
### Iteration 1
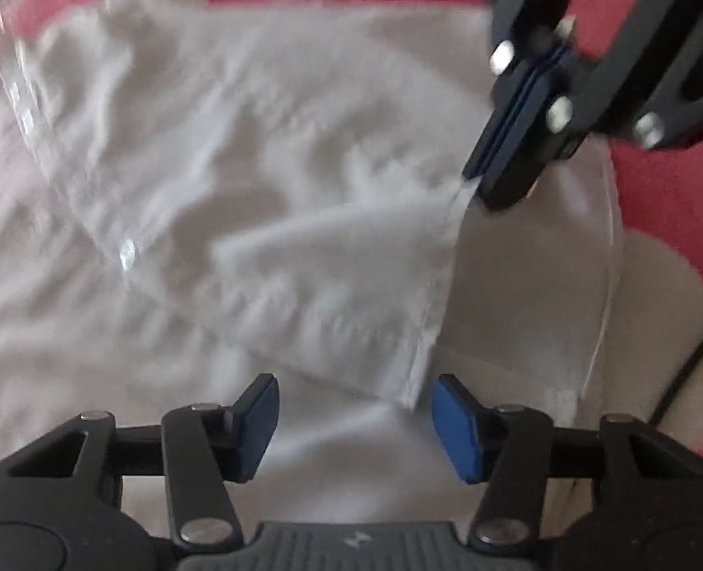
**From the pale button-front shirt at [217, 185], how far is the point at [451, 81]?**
The distance is about 5.0 inches.

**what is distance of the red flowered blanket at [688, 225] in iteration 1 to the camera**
7.6 inches, roughly.

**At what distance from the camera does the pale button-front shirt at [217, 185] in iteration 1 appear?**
Maybe 9.3 inches.


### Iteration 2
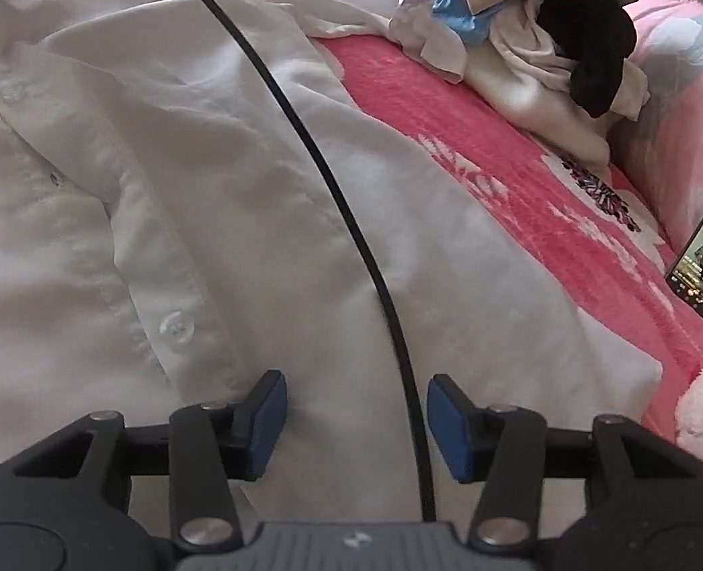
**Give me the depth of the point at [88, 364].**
Approximately 5.0 inches.

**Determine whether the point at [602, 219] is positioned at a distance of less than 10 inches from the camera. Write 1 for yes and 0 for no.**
0


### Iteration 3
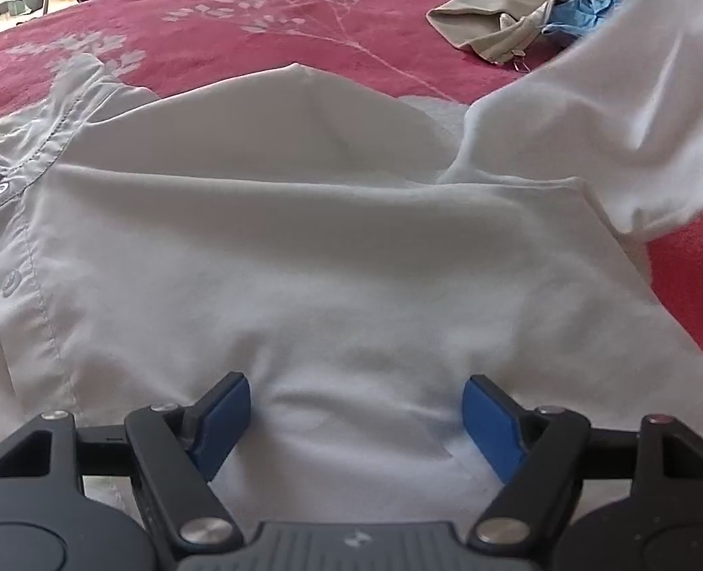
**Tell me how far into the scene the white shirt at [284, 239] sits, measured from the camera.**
I'd say 7.7 inches.


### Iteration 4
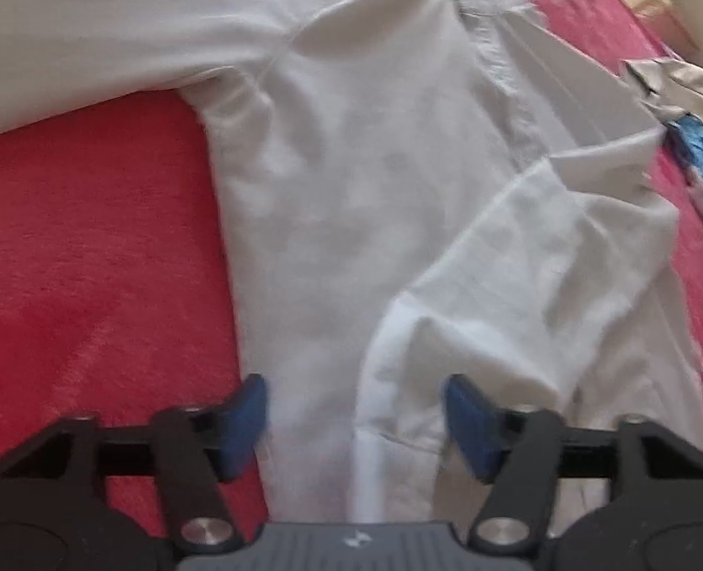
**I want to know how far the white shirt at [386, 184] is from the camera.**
I'd estimate 9.5 inches.

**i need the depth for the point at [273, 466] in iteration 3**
Looks like 5.5 inches.


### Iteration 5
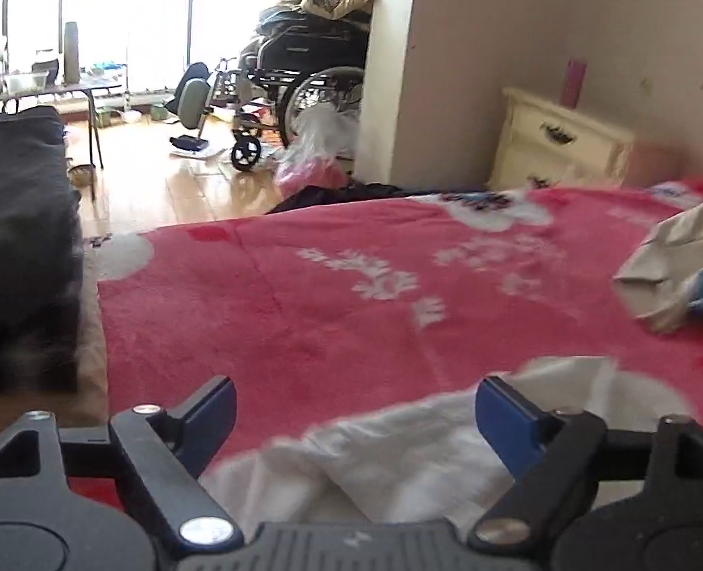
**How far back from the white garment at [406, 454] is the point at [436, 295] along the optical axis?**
About 7.5 inches.

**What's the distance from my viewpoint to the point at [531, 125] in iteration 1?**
Roughly 4.5 inches from the viewpoint.

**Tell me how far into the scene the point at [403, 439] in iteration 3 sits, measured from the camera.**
Approximately 5.7 inches.


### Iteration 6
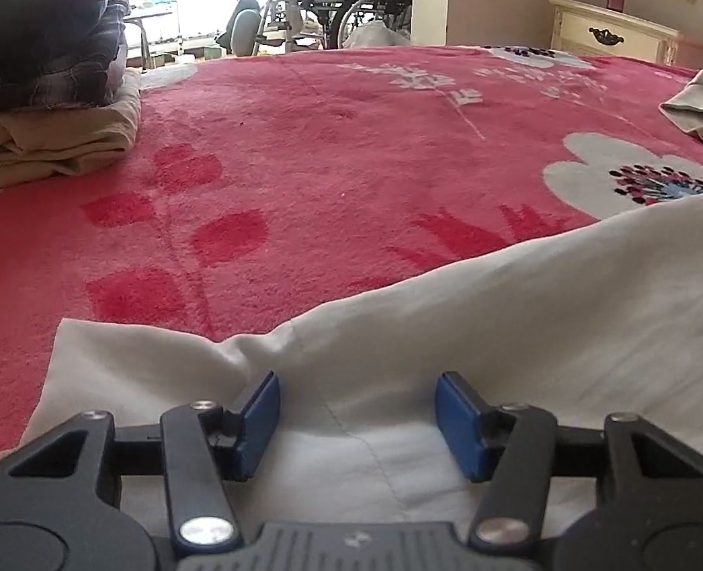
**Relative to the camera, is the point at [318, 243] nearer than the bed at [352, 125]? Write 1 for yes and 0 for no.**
1

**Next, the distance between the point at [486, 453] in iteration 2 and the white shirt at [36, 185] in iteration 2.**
6.6 inches or so.

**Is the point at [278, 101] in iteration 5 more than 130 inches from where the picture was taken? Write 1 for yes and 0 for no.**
0

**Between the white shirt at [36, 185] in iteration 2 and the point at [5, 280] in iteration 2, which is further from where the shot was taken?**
That's the white shirt at [36, 185] in iteration 2.

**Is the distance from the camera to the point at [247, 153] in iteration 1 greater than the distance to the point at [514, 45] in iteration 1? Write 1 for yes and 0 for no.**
1

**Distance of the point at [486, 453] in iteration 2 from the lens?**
Looks like 4.0 inches.

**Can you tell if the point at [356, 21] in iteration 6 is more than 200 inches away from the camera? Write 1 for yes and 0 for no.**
0

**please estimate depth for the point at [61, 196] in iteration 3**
8.4 inches or so.

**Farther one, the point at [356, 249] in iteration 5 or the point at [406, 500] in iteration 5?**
The point at [356, 249] in iteration 5.

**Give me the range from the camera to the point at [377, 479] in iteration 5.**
Roughly 13.3 inches from the viewpoint.

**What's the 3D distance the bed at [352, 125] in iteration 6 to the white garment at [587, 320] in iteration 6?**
The distance is about 11.5 inches.

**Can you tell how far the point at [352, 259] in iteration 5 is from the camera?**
Roughly 23.3 inches.

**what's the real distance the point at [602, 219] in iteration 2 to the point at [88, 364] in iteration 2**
About 20.1 inches apart.

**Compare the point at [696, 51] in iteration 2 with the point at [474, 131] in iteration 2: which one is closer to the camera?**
It looks like the point at [474, 131] in iteration 2 is nearer.

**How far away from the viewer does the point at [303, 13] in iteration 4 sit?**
Around 9.4 inches.

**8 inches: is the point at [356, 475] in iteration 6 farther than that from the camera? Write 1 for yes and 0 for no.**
0

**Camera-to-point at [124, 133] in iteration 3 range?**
9.0 inches, roughly.

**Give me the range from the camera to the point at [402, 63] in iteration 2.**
18.7 inches from the camera.

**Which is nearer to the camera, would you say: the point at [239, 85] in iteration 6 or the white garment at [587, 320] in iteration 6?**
It's the white garment at [587, 320] in iteration 6.

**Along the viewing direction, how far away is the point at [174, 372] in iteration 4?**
6.3 inches.

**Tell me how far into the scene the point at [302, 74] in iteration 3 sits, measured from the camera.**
9.3 inches from the camera.

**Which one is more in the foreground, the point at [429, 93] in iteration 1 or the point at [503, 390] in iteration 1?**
Pretty sure it's the point at [503, 390] in iteration 1.

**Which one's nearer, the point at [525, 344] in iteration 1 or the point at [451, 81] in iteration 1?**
The point at [525, 344] in iteration 1 is in front.

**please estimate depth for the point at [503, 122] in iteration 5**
Somewhere near 72.8 inches.

